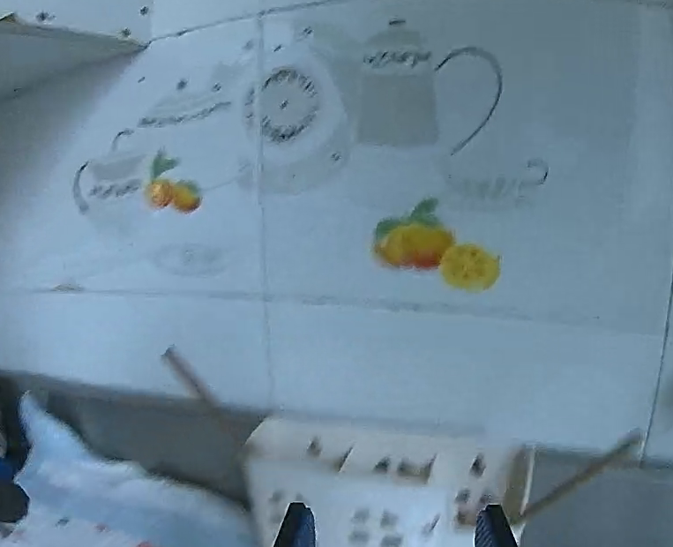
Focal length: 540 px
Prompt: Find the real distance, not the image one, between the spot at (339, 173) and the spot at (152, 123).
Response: Roughly 19.6 cm in a straight line.

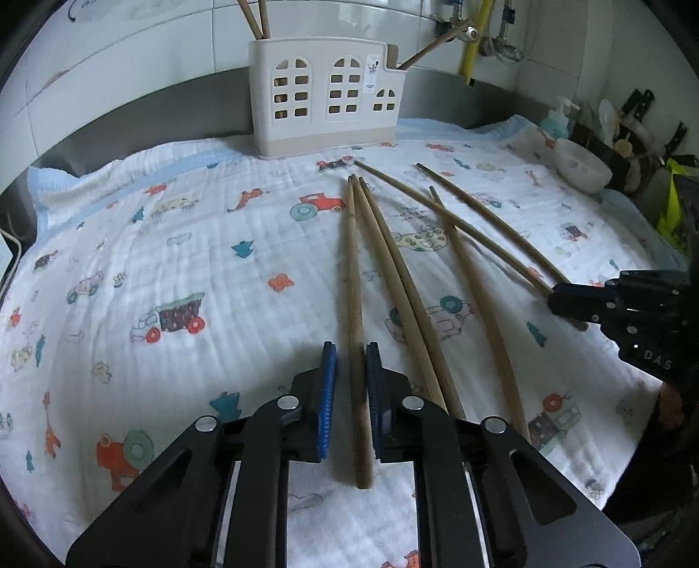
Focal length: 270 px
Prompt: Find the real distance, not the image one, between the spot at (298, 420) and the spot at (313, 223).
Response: Roughly 14.6 cm in a straight line.

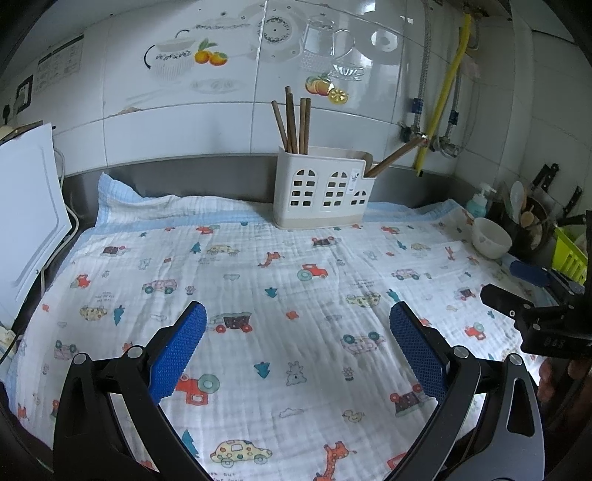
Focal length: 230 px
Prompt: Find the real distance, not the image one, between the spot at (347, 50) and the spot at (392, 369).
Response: Roughly 56.0 cm in a straight line.

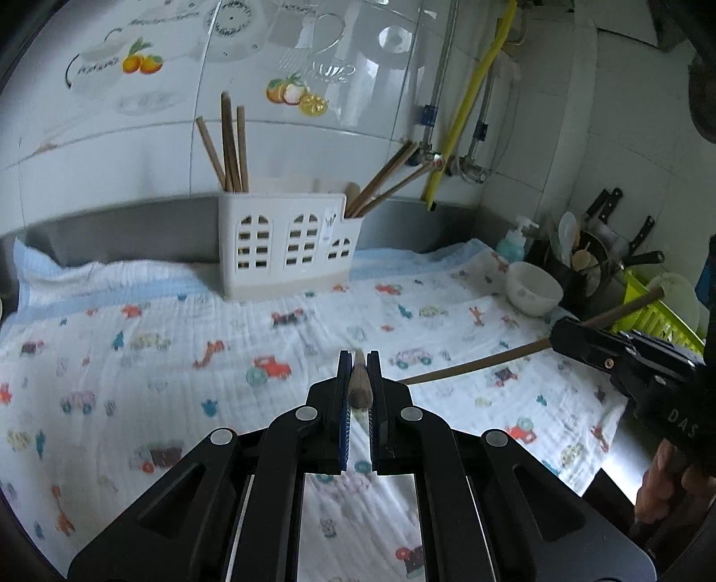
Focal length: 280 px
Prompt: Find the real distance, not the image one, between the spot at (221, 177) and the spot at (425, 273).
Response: Roughly 38.0 cm in a straight line.

